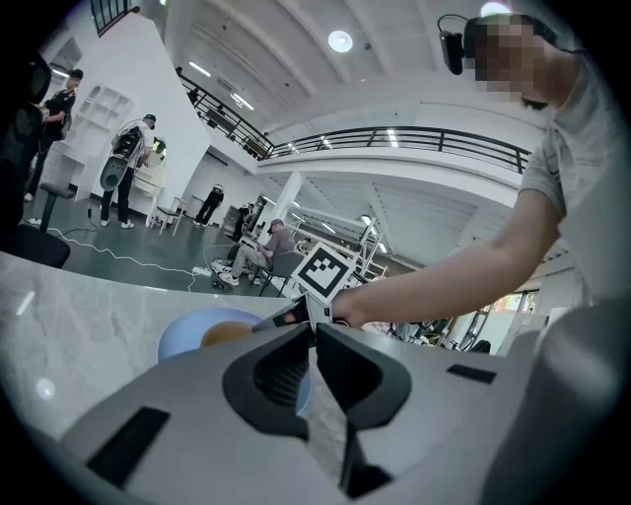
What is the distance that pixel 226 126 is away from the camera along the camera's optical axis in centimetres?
344.2

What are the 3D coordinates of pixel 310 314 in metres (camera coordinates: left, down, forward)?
(0.005, 0.082, 0.182)

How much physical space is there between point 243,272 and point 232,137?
451.7 centimetres

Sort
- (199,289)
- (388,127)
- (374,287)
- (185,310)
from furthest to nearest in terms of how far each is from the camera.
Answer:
(388,127) > (199,289) > (185,310) > (374,287)

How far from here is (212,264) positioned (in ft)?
6.42

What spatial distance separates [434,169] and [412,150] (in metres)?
0.41

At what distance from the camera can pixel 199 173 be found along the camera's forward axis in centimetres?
384.0

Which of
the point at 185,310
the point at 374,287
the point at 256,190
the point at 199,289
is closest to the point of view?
the point at 374,287

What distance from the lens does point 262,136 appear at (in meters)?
4.28

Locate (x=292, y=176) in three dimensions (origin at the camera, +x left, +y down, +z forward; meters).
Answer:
(0.501, -1.725, 3.236)

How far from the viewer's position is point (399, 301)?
0.17 metres

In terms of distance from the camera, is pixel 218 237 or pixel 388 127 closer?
pixel 388 127

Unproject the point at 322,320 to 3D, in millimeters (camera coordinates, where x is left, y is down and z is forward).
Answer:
(-11, 89, 178)

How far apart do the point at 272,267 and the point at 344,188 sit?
2762 mm

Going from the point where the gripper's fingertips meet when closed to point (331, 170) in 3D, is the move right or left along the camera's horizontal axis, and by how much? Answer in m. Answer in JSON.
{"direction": "right", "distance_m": 0.326}

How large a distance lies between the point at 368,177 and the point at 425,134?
148.1 centimetres

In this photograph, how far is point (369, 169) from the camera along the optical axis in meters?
2.11

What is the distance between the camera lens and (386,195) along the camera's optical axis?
9.345ft

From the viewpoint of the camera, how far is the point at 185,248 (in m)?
2.09

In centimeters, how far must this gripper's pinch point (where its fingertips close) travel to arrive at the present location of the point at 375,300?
10.5

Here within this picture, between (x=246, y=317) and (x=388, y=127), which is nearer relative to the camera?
(x=246, y=317)

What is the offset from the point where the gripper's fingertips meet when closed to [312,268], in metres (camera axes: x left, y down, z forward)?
(0.011, -0.028, 0.090)

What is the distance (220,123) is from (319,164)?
3704 mm

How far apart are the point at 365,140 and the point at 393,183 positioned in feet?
4.24

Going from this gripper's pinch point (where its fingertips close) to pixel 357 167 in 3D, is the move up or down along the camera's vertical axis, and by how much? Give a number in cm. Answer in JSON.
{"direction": "up", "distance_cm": 144.4}

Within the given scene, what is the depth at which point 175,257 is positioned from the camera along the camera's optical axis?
1.64 m
